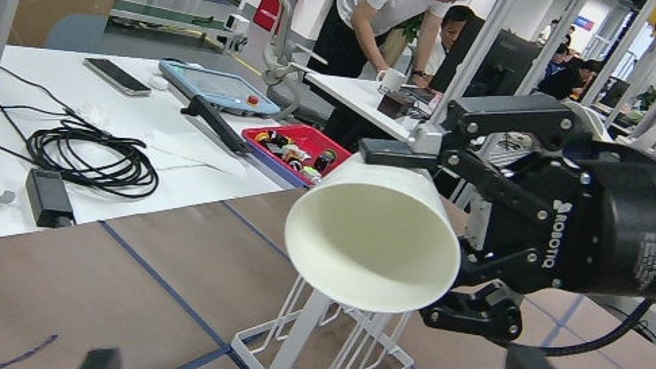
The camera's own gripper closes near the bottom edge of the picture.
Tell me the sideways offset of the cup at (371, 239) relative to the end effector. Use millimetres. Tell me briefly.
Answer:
Estimate: 40 mm to the right.
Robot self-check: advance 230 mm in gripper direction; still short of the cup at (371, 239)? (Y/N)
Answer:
N
